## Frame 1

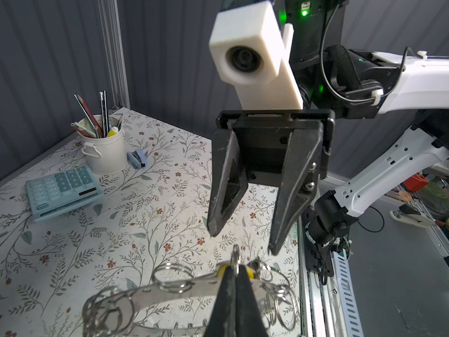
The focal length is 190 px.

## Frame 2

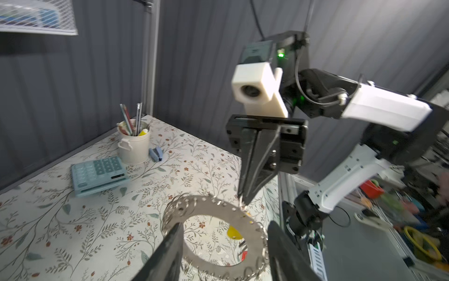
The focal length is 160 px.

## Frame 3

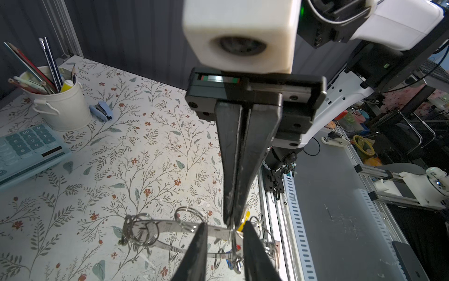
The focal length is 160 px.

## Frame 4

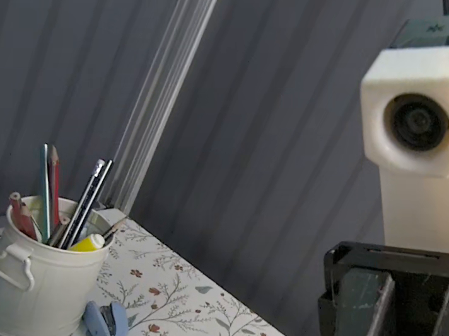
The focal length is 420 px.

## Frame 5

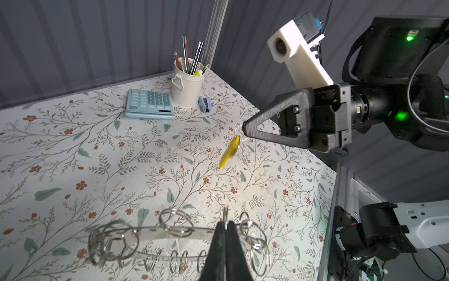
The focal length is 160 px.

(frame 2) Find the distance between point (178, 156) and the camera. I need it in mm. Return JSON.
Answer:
{"answer_mm": 643}
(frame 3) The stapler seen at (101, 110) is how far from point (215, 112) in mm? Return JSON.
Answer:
{"answer_mm": 491}
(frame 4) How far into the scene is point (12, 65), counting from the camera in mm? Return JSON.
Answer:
{"answer_mm": 621}
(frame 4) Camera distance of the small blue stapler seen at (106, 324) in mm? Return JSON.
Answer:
{"answer_mm": 542}
